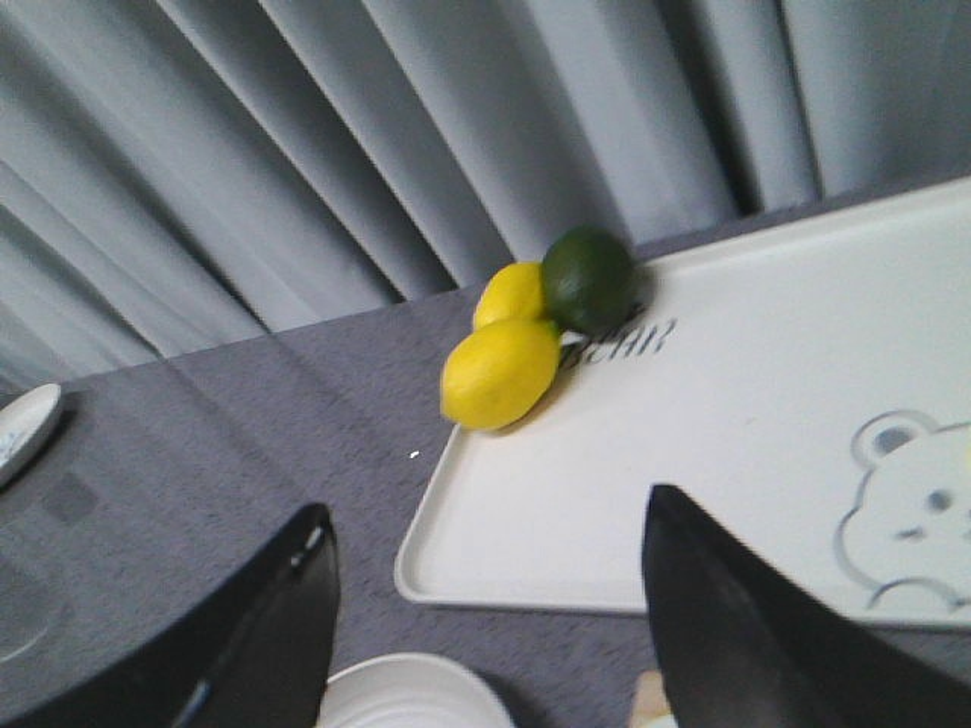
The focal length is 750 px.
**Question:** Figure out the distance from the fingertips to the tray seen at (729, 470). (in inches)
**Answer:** Around 12 inches.

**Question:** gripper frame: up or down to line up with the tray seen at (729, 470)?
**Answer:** Down.

